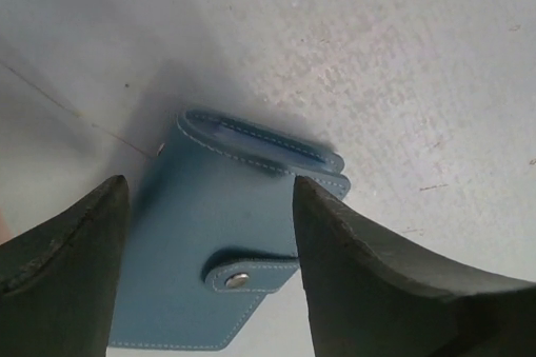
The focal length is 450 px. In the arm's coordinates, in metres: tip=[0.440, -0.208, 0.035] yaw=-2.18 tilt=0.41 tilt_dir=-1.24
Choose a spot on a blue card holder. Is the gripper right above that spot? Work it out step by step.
Blue card holder: at (210, 258)
Where the gripper would land: (206, 175)
Error right in the image ≈ 0.001 m
Error up in the image ≈ -0.038 m
Image right, in the arm's axes = (cos(yaw), sin(yaw)) = (cos(-2.18), sin(-2.18)) = (-0.572, -0.820)
Image up, in the arm's axes = (-sin(yaw), cos(yaw)) = (0.820, -0.572)
Move = error right × image right + error up × image up = 0.001 × (-0.572, -0.820) + (-0.038) × (0.820, -0.572) = (-0.032, 0.021) m
New position = tip + move = (0.440, -0.208) + (-0.032, 0.021) = (0.408, -0.187) m
Distance to move = √((-0.032)² + 0.021²) = 0.038 m
Lined up (within 0.02 m)? 0.038 ≥ 0.02, so no
